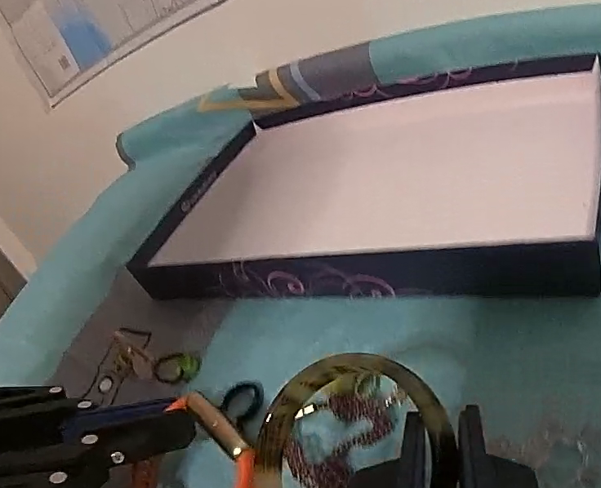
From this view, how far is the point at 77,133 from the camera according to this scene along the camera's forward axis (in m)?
0.802

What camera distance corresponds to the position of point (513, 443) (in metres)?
0.148

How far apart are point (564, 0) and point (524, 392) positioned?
321 mm

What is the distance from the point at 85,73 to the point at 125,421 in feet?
2.109

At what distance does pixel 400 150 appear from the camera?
1.092ft

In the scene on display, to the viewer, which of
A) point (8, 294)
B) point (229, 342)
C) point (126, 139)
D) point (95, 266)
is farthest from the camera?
point (8, 294)

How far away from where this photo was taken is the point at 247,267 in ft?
0.872

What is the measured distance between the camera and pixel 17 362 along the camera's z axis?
0.415 meters

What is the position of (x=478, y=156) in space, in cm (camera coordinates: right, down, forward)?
(10.5, -5.5, 28.5)

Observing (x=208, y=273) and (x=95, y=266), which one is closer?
(x=208, y=273)

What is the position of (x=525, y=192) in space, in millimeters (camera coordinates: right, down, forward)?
(116, -29, 241)

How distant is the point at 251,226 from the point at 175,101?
351 millimetres

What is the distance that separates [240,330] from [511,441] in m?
0.164

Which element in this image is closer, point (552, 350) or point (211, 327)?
point (552, 350)

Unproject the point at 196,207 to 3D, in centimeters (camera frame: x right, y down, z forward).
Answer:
(-8.3, -2.9, 39.2)

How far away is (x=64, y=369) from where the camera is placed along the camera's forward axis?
35.3 cm

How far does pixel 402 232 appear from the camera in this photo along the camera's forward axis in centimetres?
26.5

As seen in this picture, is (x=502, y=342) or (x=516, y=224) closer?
(x=502, y=342)

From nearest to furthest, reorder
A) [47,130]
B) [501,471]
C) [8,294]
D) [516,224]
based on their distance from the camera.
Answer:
[501,471]
[516,224]
[47,130]
[8,294]

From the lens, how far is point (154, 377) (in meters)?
0.283

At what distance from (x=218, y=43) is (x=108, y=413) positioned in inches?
17.29

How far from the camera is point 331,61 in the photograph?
460mm

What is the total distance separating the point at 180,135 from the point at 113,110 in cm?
17.3
